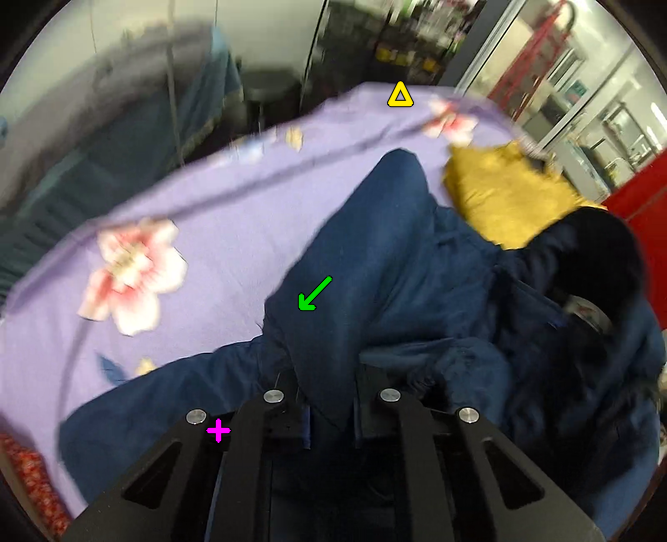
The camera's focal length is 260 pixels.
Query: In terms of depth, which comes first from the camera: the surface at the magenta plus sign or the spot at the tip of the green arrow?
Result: The surface at the magenta plus sign.
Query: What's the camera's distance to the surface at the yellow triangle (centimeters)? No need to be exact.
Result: Roughly 42 centimetres.
